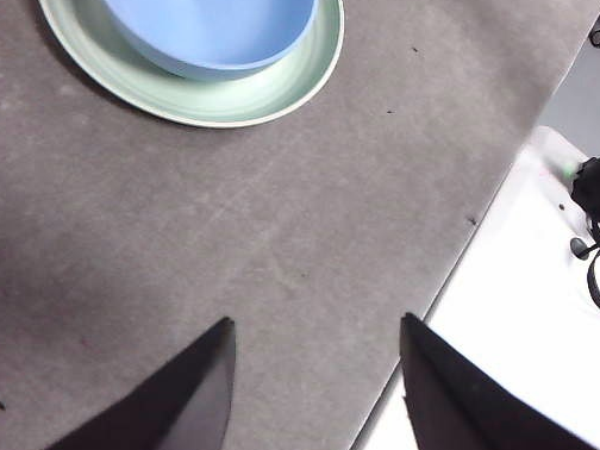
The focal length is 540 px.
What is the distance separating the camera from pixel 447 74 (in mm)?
472

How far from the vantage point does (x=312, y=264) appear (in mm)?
346

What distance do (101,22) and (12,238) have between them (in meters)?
0.152

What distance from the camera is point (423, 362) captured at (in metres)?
0.099

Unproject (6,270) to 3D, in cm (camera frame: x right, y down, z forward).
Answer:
(-14.5, 2.2, 27.6)

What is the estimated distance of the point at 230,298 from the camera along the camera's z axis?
31.6 cm

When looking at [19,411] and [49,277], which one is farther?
[49,277]

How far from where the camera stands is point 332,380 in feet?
1.056

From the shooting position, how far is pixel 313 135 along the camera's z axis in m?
0.388

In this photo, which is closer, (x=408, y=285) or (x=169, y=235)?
(x=169, y=235)

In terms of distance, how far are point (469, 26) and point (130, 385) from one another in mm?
437

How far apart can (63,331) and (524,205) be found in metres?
0.353

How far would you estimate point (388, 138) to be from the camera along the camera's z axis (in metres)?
0.414

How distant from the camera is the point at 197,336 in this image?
11.86 inches

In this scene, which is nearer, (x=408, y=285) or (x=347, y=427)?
(x=347, y=427)

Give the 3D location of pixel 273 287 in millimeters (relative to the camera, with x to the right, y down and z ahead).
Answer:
(-16, 38, 330)

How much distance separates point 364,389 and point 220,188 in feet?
0.496

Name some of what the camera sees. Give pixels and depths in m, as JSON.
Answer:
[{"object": "green plate", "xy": [288, 82], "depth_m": 0.387}]
